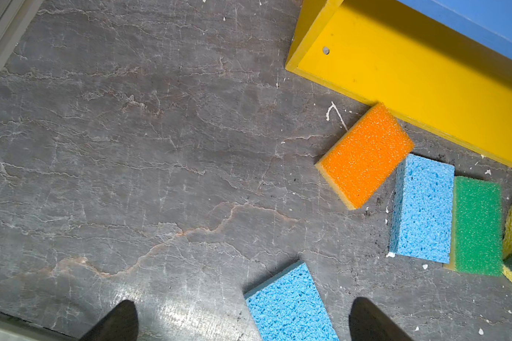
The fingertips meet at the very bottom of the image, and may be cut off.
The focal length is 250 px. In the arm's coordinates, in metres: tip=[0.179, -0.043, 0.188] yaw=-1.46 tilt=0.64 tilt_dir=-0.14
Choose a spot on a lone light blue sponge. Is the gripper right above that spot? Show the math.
Lone light blue sponge: pixel (297, 333)
Spot straight below the gripper: (211, 251)
Offset right in the image ≈ 0.092 m
Offset up in the image ≈ -0.080 m
Image right, in the arm's axes = (cos(yaw), sin(yaw)) = (cos(-1.46), sin(-1.46)) = (0.111, -0.994)
Image up, in the arm's axes = (-sin(yaw), cos(yaw)) = (0.994, 0.111)
Move = offset right · image right + offset up · image up = 0.092 · (0.111, -0.994) + (-0.080) · (0.994, 0.111) = (-0.069, -0.100) m
Target = tip + move = (0.179, -0.043) + (-0.069, -0.100) = (0.110, -0.143) m
Length of the move = √((-0.069)² + (-0.100)²) = 0.121 m
Lined up (within 0.02 m)? 0.121 ≥ 0.02, so no
